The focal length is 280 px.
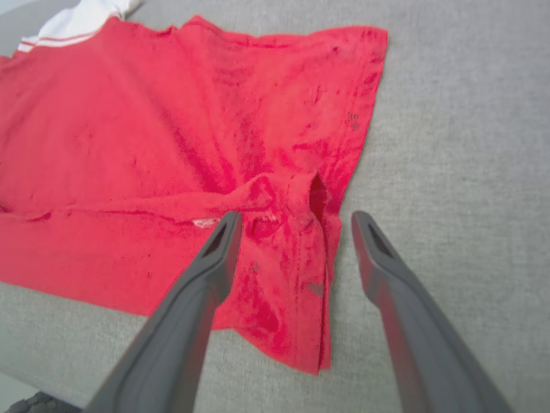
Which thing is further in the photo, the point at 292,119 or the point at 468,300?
the point at 292,119

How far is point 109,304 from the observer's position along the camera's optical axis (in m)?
0.19

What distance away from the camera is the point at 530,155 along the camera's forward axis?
146 millimetres

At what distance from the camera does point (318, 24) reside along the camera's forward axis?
0.22 m

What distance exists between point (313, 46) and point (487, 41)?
122 mm

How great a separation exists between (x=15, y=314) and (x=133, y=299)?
4.69 inches

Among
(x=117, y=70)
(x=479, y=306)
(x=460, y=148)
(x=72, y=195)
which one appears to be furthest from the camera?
(x=117, y=70)

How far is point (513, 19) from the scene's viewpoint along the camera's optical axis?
0.591 feet

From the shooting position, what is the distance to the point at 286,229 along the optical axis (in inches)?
6.00

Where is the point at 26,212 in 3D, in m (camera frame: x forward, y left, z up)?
(0.236, 0.203, -0.005)

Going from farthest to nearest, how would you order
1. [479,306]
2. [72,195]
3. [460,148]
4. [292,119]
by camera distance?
[72,195], [292,119], [460,148], [479,306]

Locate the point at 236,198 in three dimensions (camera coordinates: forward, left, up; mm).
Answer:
(159, 21, 5)

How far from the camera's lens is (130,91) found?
252mm

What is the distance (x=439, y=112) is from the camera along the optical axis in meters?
0.17

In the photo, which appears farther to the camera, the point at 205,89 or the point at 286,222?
the point at 205,89

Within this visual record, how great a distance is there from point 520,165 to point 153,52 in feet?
1.00

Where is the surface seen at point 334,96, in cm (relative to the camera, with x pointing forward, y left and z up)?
(18.8, -4.1, 7.5)

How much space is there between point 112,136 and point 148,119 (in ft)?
0.12

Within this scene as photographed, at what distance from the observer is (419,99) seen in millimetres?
175

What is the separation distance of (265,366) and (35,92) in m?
0.36

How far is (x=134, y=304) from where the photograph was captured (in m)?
0.18

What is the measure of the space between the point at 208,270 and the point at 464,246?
13.5cm

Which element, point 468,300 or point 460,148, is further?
point 460,148
